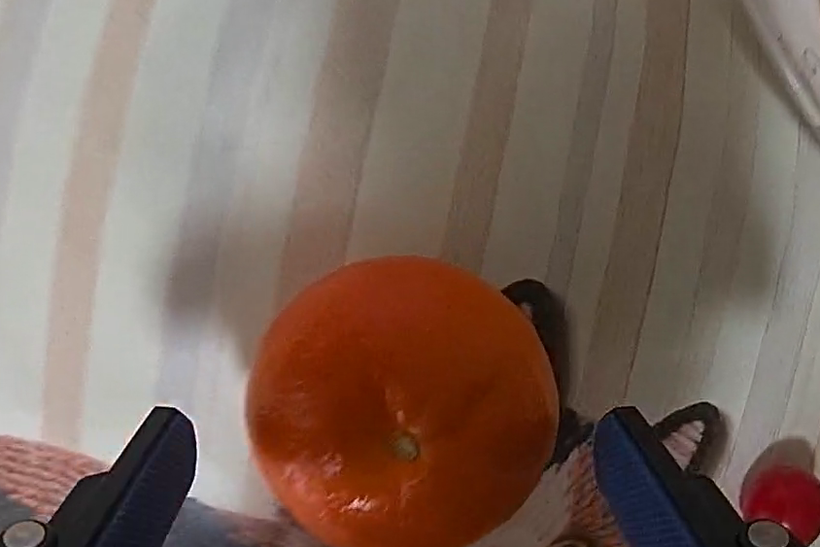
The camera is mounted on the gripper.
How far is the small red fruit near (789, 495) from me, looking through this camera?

13.6 cm

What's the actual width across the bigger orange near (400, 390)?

5.9 cm

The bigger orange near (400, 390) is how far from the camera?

9.9 cm

